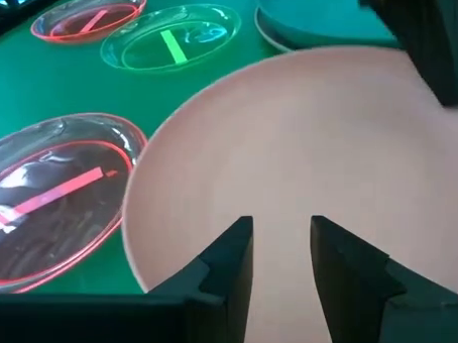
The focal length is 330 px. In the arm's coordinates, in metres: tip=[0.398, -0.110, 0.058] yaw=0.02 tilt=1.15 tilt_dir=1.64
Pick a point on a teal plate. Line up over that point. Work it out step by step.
Teal plate: at (318, 17)
Where the gripper would land: (285, 305)
Gap right in the picture ≈ 0.055 m
Gap up in the picture ≈ 0.285 m
Picture right, in the arm's axes = (cos(yaw), sin(yaw)) = (cos(0.02), sin(0.02)) = (1.000, 0.020)
Picture up, in the arm's axes = (-sin(yaw), cos(yaw)) = (-0.020, 1.000)
Move = gap right * picture right + gap up * picture up = 0.055 * (1.000, 0.020) + 0.285 * (-0.020, 1.000) = (0.049, 0.286) m
New position = tip + move = (0.398, -0.110) + (0.049, 0.286) = (0.447, 0.176) m
Length of the move = sqrt(0.049^2 + 0.286^2) = 0.290 m
Lined up before the move (within 0.02 m)? 0.290 >= 0.02, so no
